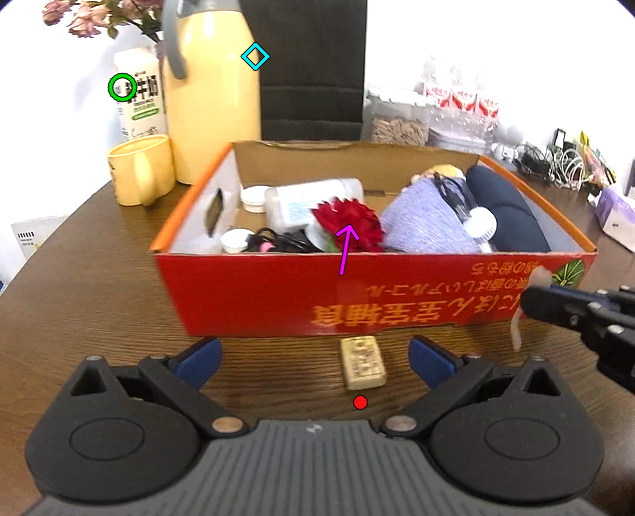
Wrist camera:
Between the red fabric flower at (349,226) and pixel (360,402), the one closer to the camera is pixel (360,402).
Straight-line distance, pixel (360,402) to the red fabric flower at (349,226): 12 cm.
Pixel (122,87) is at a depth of 34 cm.
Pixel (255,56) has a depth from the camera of 33 cm.
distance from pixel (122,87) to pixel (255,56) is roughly 23 cm
